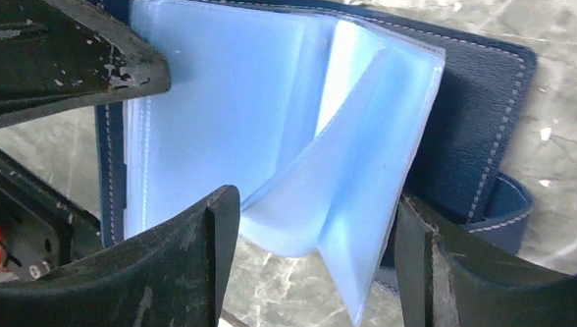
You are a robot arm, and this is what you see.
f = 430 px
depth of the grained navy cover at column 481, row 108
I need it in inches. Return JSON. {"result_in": 5.5}
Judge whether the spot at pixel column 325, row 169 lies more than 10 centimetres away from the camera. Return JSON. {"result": true}
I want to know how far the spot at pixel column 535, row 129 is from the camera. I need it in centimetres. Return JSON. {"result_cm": 13.7}
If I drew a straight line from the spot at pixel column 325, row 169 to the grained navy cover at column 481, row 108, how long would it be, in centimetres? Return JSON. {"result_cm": 5.8}
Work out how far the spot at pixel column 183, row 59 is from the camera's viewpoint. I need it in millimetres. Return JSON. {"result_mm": 141}
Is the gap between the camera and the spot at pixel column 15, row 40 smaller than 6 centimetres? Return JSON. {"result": false}
